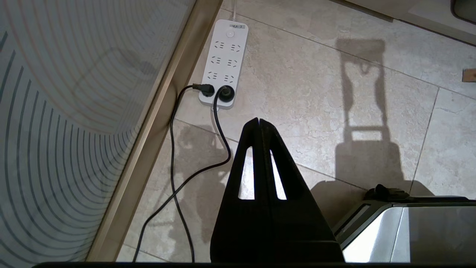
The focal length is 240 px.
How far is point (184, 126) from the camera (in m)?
0.61
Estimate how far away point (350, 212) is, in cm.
48.5
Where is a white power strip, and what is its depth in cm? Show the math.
Location: (230, 31)
Edges: (206, 60), (240, 67)
Size in the image = sqrt((240 - 206)^2 + (67 - 60)^2) = 35 px
Actual size ≈ 8.8 cm
Distance from the camera = focal length * actual size / size in the image = 240 * 8.8 / 35 = 60.3 cm
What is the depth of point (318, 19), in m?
0.66
